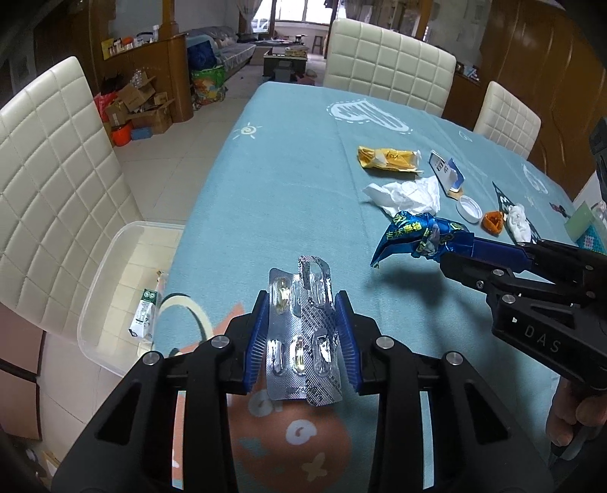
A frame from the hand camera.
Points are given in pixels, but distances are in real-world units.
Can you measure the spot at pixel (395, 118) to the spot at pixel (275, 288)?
~43.6 cm

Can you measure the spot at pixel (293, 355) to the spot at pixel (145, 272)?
~53.0 cm

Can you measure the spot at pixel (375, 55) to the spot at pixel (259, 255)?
~65.2 cm

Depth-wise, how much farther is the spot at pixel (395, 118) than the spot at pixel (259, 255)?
~21.3 cm

